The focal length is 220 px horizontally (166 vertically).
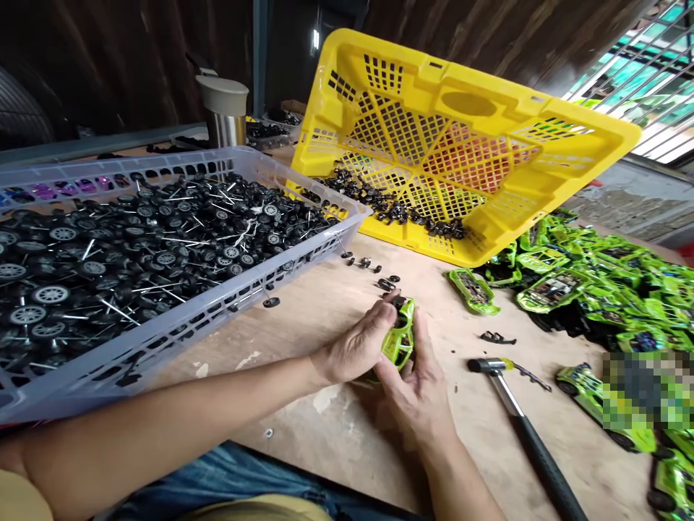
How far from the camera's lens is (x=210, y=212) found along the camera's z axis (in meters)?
0.339

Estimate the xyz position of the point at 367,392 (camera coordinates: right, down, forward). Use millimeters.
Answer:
(25, 213, 279)

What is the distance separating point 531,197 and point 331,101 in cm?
42.8

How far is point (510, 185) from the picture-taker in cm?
50.6

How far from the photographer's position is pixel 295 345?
291 millimetres

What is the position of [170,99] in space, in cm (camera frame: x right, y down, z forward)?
(-93.6, -113.5, 112.8)

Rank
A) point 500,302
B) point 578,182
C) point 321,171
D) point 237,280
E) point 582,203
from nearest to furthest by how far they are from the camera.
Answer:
point 237,280, point 578,182, point 500,302, point 321,171, point 582,203

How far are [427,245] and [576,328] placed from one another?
1.045ft

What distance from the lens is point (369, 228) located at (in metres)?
0.508

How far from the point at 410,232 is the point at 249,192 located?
363mm

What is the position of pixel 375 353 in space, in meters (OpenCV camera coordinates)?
(0.026, 0.114, 0.211)

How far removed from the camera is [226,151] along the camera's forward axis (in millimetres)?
365

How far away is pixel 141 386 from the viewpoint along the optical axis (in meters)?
0.218

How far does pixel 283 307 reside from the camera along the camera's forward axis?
12.89 inches

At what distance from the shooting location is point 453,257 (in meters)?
0.508

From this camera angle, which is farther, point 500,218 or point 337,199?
point 500,218

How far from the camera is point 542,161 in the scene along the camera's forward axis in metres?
0.452

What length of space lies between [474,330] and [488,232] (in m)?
0.273

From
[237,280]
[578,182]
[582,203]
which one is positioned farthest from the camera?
[582,203]

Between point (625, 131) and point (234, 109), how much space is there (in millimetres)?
582

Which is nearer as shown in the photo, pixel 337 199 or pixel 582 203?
pixel 337 199

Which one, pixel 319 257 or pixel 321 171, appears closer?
pixel 319 257

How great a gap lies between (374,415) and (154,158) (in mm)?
517
